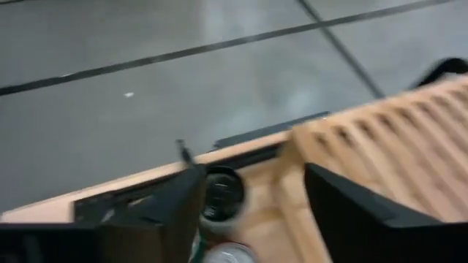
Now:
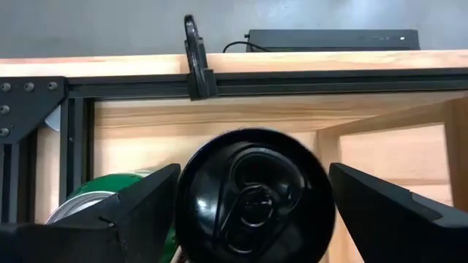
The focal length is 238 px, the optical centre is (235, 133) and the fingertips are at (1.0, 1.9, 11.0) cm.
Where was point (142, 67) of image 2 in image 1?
[157, 174]
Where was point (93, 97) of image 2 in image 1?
[130, 198]
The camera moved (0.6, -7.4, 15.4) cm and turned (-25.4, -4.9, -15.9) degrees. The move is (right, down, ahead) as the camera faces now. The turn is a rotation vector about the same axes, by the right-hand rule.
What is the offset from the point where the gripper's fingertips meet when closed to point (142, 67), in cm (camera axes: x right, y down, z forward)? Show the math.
Same point in image 1: (157, 174)
Lens distortion: small
Corrected for the turn = (157, 174) rotated by (25.4, 4.9, 15.9) degrees = (183, 47)
Parallax in x = 183 - 142 = 41 px
Pixels from centre = 183 - 235 = -52 px
Depth = (focal length * move right - pixels from centre * move ahead) / parallax = (238 * 0.6 - (-52) * 15.4) / 41 = (142.8 - (-800.8)) / 41 = 943.6 / 41 = 23.0 cm
Right of the camera = (x - centre x) * depth / focal length = (142 - 235) * 23.0 / 238 = -9.0 cm
Down from the camera = (y - centre y) * depth / focal length = (67 - 133) * 23.0 / 238 = -6.4 cm
From the fingertips = (right, down, depth) - fingertips = (-9.0, -6.4, 23.0) - (1.0, 1.9, 11.0) = (-10.0, -8.3, 12.0) cm
If I closed now, would that point be between the fingertips? no
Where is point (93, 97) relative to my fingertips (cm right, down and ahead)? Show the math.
Same point in image 1: (130, 198)
Lens distortion: small
Corrected for the turn = (130, 198) rotated by (25.4, 4.9, 15.9) degrees = (154, 64)
Parallax in x = 154 - 93 = 61 px
Pixels from centre = 154 - 235 = -81 px
Depth = (focal length * move right - pixels from centre * move ahead) / parallax = (238 * 0.6 - (-81) * 15.4) / 61 = (142.8 - (-1247.4)) / 61 = 1390.2 / 61 = 22.8 cm
Right of the camera: about -13.8 cm
Down from the camera: about -3.5 cm
From the fingertips = (right, down, depth) - fingertips = (-13.8, -3.5, 22.8) - (1.0, 1.9, 11.0) = (-14.8, -5.4, 11.8) cm
If I closed now, would that point be between the fingertips? no
